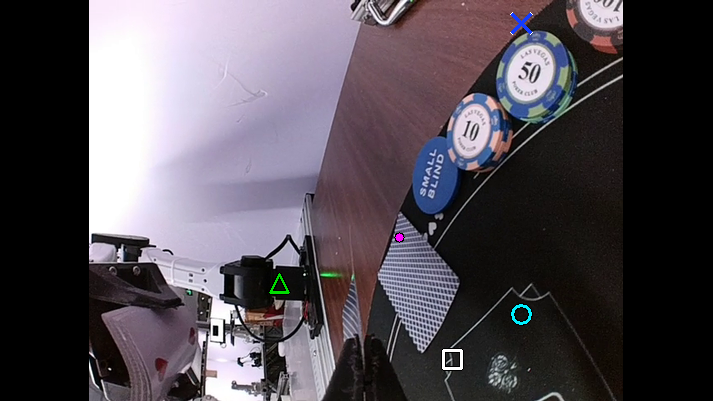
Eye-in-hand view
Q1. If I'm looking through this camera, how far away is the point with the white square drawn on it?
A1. Approx. 135 millimetres

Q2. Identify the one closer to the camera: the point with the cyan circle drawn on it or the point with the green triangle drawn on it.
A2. The point with the cyan circle drawn on it

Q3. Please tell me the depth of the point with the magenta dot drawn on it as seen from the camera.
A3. Approx. 210 millimetres

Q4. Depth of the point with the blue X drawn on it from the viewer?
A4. Approx. 110 millimetres

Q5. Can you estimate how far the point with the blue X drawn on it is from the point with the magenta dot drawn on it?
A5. Approx. 164 millimetres

